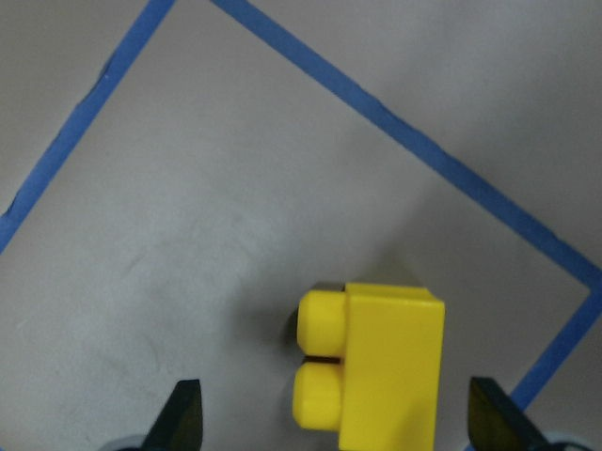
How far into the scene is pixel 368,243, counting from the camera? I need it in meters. 0.196 meters from the camera.
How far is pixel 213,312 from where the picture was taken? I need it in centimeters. Around 20.0 centimeters.
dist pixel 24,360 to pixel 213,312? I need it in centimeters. Best guess: 9.0 centimeters.
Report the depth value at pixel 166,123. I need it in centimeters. About 19.7 centimeters.
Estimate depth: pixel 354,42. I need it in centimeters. Its depth is about 19.3 centimeters.
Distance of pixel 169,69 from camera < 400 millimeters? Yes.
